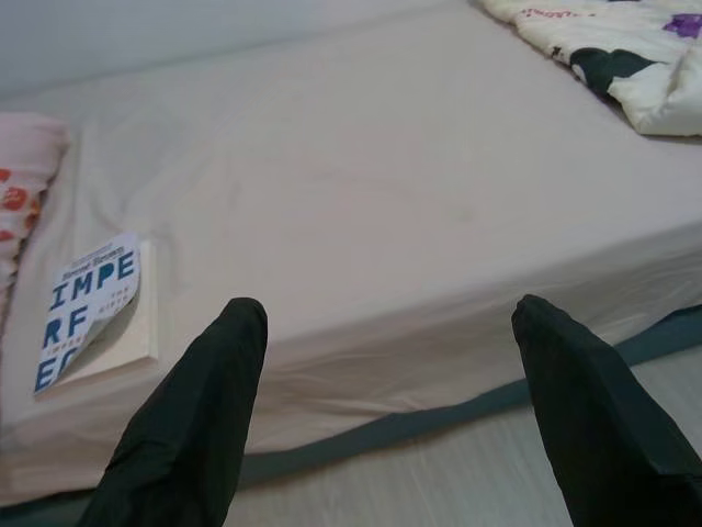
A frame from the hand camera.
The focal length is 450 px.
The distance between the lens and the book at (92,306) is 58.5 centimeters.
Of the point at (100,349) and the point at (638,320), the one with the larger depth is the point at (638,320).
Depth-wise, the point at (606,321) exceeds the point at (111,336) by 9.4 centimeters.
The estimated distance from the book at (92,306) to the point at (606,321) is 71.5 centimeters.
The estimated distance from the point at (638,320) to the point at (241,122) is 75.1 centimeters.
